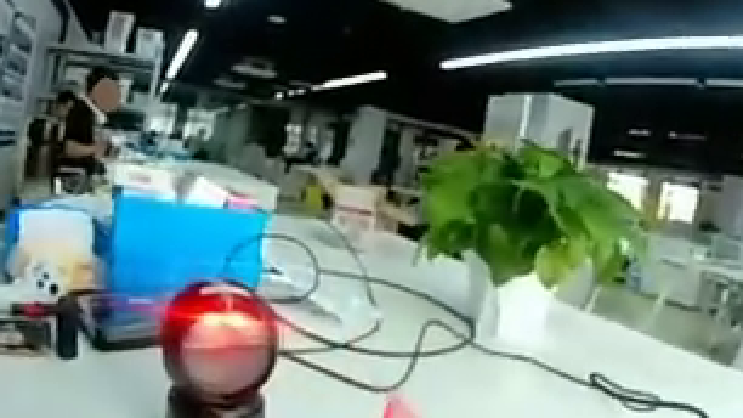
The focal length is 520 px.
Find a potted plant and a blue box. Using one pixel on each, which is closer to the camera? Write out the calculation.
Potted plant: at (523, 215), depth ≈ 72.8 cm
Blue box: at (166, 244), depth ≈ 60.3 cm
Depths: 60.3 < 72.8
Closer to the camera: blue box
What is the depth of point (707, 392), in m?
0.656
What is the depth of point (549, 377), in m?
0.648
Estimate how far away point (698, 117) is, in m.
4.988
